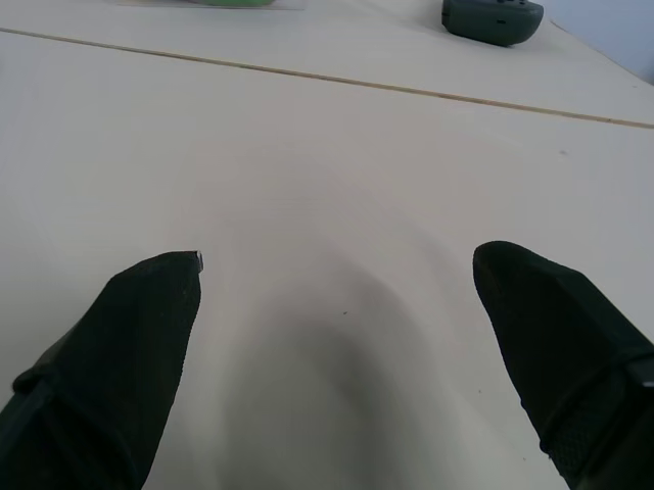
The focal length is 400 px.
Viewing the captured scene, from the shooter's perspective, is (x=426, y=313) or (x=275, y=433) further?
(x=426, y=313)

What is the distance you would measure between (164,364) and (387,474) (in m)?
0.06

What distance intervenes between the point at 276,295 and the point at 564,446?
8.1cm

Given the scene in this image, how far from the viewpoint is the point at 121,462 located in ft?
0.20

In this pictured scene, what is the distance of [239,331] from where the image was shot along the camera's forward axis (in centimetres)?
11.5

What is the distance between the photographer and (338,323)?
120 mm

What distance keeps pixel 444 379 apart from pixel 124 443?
7.9 centimetres

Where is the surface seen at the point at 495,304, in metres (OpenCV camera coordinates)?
(0.038, 0.013, 0.088)

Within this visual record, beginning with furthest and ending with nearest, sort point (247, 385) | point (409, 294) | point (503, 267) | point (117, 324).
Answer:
1. point (409, 294)
2. point (247, 385)
3. point (503, 267)
4. point (117, 324)

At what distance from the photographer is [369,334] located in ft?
0.39

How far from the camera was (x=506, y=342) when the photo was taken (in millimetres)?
85

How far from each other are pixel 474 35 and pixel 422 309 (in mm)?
362

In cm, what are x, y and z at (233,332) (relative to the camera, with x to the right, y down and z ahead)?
(-2.5, 2.5, 11.4)

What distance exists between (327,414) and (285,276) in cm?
4.5

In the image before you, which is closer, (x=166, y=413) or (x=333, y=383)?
(x=166, y=413)

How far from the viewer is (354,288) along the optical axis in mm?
129

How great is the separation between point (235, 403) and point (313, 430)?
0.067 feet

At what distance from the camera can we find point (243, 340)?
11.3cm

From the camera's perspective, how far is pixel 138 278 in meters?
0.07

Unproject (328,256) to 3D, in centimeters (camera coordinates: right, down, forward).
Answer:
(0.2, 0.4, 13.8)

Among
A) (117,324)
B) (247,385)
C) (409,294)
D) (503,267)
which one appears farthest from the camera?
(409,294)

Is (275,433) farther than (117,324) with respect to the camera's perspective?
Yes

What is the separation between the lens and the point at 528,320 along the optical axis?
0.252 feet
